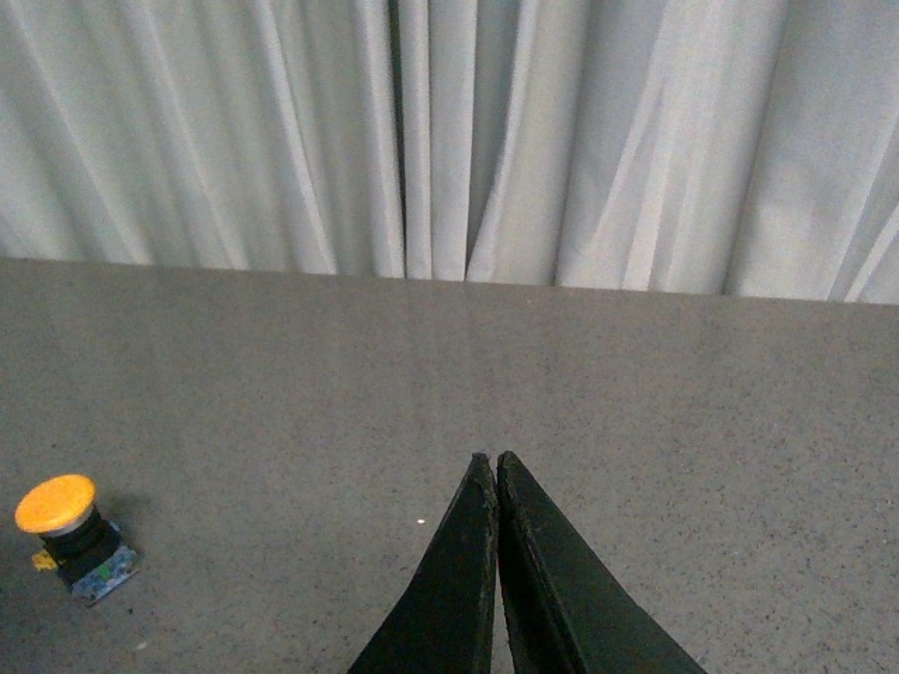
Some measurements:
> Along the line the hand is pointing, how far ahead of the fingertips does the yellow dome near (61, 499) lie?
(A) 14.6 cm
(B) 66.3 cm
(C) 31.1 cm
A
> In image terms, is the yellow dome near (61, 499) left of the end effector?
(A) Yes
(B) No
A
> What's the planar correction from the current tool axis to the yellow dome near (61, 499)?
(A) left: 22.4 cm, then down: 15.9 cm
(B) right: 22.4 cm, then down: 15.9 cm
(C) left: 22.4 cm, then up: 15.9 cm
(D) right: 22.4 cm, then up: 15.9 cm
A
